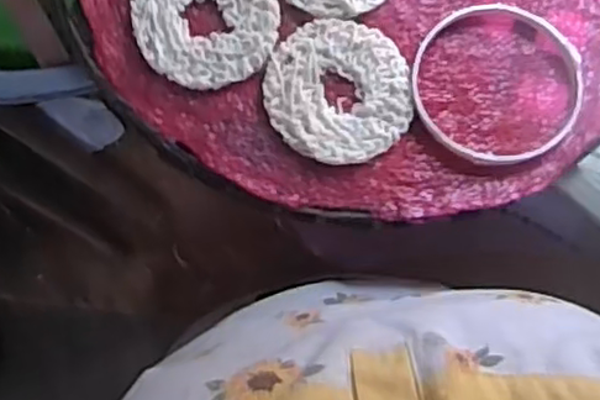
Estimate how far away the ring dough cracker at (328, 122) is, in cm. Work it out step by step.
Endpoints: (262, 92), (410, 92)
Actual size ≈ 8.2 cm
Size in the image = 410 - 262 = 148 px
Focal length ≈ 790 px
Depth = focal length · actual size / size in the image = 790 · 8.2 / 148 = 43.8 cm
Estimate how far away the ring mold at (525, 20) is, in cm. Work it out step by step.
Endpoints: (410, 84), (584, 84)
Actual size ≈ 9.5 cm
Size in the image = 584 - 410 = 174 px
Depth = focal length · actual size / size in the image = 790 · 9.5 / 174 = 43.1 cm
